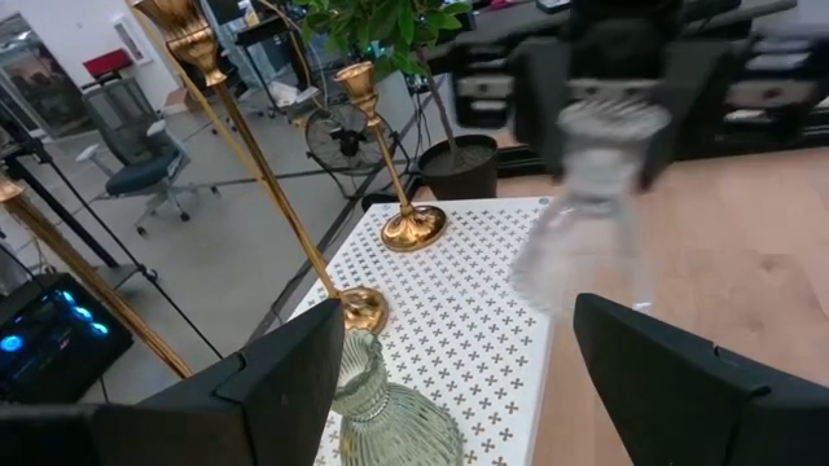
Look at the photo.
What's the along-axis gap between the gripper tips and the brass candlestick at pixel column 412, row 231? approx. 273 mm
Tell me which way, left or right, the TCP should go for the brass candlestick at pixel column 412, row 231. left
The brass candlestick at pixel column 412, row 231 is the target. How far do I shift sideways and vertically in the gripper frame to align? left: 16 mm / down: 73 mm
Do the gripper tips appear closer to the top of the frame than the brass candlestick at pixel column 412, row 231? no
